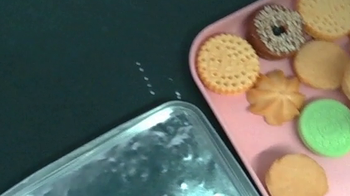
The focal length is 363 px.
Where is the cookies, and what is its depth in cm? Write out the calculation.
Location: (322, 64)
Edges: (296, 53), (344, 73)
Apparent size = √((344 - 296)² + (73 - 53)²) = 52 px
True size ≈ 3.9 cm
Distance from the camera = focal length · true size / apparent size = 363 · 3.9 / 52 = 27.2 cm
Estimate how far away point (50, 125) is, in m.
0.28
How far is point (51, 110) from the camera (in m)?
0.29
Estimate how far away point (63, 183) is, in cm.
26.9
